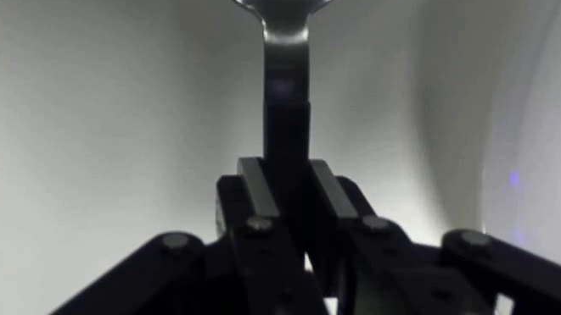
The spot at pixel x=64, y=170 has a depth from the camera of 234 millimeters.
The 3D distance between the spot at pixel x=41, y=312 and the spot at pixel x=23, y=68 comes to 114 millimeters.
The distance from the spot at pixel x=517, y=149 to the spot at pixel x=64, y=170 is 181 millimeters.
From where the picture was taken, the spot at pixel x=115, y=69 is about 223 millimeters away.
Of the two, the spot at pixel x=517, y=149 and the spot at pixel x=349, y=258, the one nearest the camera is the spot at pixel x=349, y=258.
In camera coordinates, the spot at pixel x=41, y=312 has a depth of 255 millimeters.
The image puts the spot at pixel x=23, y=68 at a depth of 219 millimeters.
